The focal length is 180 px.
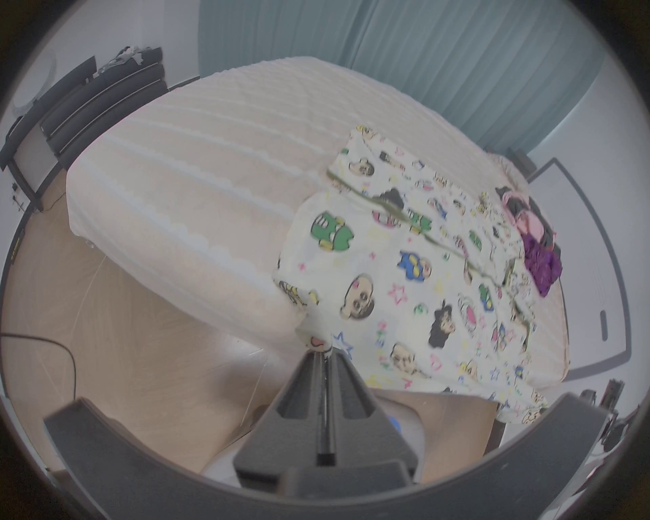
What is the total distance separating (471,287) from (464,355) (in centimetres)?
11.3

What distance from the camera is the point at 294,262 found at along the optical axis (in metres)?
0.17

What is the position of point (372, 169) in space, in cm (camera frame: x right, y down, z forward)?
(8.3, -15.5, 27.5)

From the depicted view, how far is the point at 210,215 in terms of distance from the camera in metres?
0.17

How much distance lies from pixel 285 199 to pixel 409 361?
224 millimetres

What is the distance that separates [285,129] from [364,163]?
15.6 cm

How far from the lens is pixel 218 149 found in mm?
212

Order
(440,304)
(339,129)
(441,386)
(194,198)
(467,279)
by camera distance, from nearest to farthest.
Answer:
1. (441,386)
2. (194,198)
3. (440,304)
4. (467,279)
5. (339,129)

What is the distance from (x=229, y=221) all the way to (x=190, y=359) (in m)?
0.53

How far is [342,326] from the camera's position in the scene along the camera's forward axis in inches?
5.80

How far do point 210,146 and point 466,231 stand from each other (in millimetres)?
474

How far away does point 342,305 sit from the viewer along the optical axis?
0.15m

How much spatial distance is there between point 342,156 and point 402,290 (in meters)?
0.23

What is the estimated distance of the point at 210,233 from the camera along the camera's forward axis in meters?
0.16

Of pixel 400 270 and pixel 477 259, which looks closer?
pixel 400 270

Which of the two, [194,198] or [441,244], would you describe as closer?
[194,198]

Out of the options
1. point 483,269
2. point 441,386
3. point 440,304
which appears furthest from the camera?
point 483,269

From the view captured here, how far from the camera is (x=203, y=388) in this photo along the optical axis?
0.40m

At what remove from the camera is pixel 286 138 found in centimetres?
25.8

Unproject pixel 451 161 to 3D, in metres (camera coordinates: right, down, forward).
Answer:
(0.415, -0.321, 0.447)

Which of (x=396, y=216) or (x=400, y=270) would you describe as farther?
(x=396, y=216)

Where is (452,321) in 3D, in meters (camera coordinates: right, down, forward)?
(0.167, 0.079, 0.189)

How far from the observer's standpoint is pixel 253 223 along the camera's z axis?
17.8 centimetres
